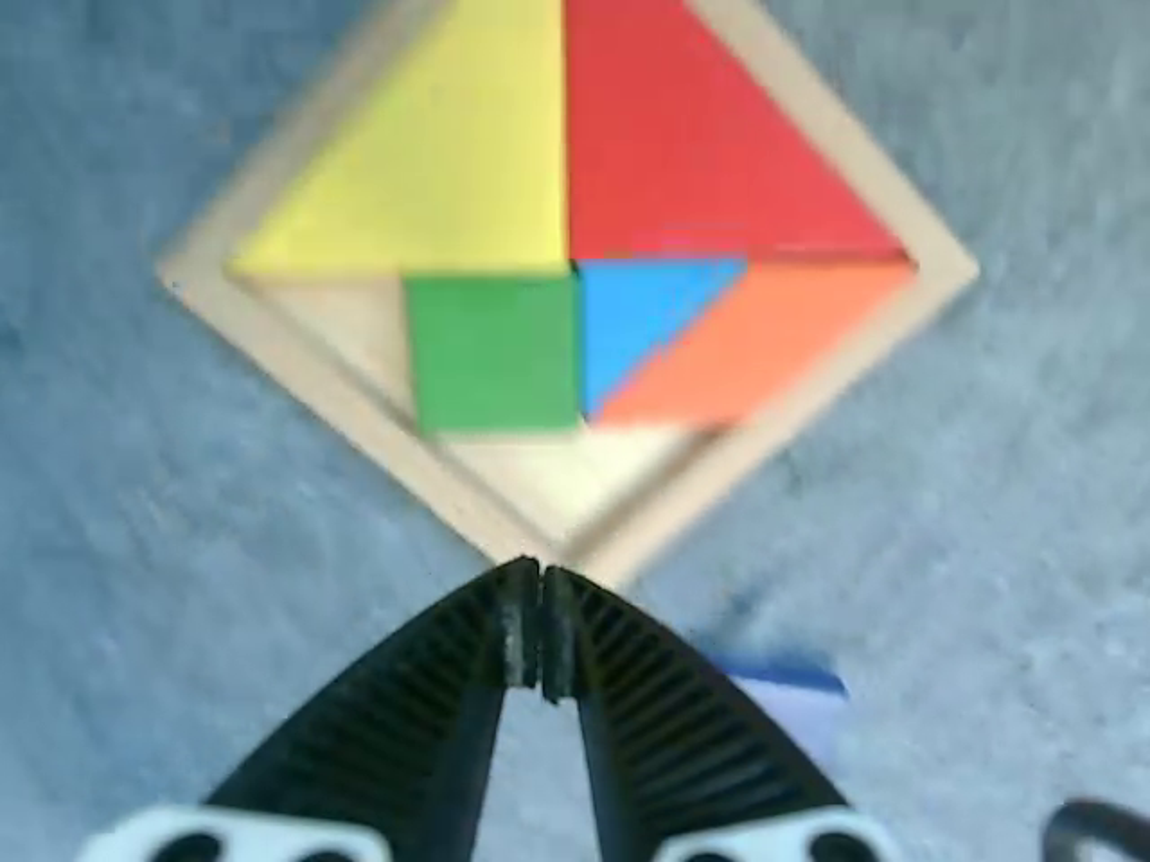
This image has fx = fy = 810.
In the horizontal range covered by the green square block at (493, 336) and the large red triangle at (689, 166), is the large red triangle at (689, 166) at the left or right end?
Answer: Right.
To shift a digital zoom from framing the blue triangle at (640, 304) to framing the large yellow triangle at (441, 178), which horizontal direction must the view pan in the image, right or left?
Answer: Left.
